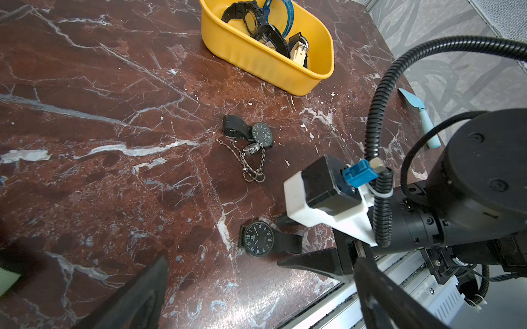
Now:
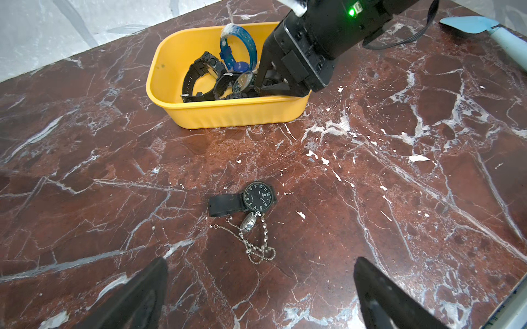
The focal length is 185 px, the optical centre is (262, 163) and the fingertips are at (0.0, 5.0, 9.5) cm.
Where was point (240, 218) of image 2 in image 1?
[242, 145]
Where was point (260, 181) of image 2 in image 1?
[265, 126]
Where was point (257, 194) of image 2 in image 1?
[261, 133]
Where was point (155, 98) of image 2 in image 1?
[206, 5]
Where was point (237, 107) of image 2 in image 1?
[270, 58]
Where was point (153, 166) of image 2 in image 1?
[171, 66]
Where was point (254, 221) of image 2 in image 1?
[257, 149]
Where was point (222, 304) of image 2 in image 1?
[214, 199]
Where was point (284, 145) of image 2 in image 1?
[287, 110]
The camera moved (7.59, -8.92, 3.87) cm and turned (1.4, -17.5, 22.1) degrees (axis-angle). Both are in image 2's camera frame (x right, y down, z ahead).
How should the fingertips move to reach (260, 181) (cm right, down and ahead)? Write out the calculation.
Match in image 1: (265, 126)
Lens distortion: small
With the camera's turn undone = (265, 126) rotated by (-1.4, 17.5, -22.1) degrees = (308, 120)
Disparity in y = 120 − 181 = -61 px
Pixels from centre = 120 − 163 = -43 px
Depth = (focal length × move down − pixels from centre × move ahead) / disparity = (185 × (-8.92) − (-43) × 3.87) / (-61) = (-1650.2 − (-166.41)) / (-61) = -1483.79 / (-61) = 24.3 cm
Right of the camera = (x − centre x) × depth / focal length = (260 − 262) × 24.3 / 185 = -0.3 cm
Down from the camera = (y − centre y) × depth / focal length = (181 − 163) × 24.3 / 185 = 2.4 cm
Offset = (right, down, depth) − fingertips = (-0.3, 2.4, 24.3) − (0.0, 5.0, 9.5) = (-0.3, -2.6, 14.8) cm
Between the fingers? no
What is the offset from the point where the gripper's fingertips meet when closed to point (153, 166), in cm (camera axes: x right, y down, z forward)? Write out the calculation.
Match in image 1: (171, 66)
Lens distortion: small, but non-square pixels can throw off triangulation
Depth by eye ≈ 27.8 cm
Right of the camera = (x − centre x) × depth / focal length = (153 − 262) × 27.8 / 185 = -16.4 cm
Down from the camera = (y − centre y) × depth / focal length = (166 − 163) × 27.8 / 185 = 0.5 cm
Offset = (right, down, depth) − fingertips = (-16.4, 0.5, 27.8) − (0.0, 5.0, 9.5) = (-16.4, -4.5, 18.3) cm
Between the fingers? no
